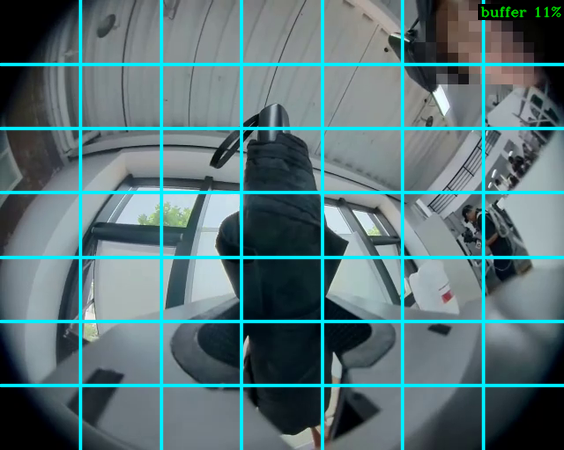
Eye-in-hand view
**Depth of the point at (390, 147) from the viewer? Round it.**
About 144 cm.

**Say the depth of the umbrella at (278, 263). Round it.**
About 7 cm.

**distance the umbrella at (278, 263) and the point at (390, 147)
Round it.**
About 236 cm.

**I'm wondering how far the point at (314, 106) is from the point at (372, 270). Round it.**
About 173 cm.

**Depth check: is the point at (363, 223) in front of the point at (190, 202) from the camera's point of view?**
No.

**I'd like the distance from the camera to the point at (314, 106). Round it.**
About 103 cm.

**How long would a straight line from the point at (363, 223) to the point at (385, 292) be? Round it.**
About 99 cm.

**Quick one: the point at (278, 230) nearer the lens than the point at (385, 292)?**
Yes.

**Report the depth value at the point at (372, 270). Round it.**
About 115 cm.

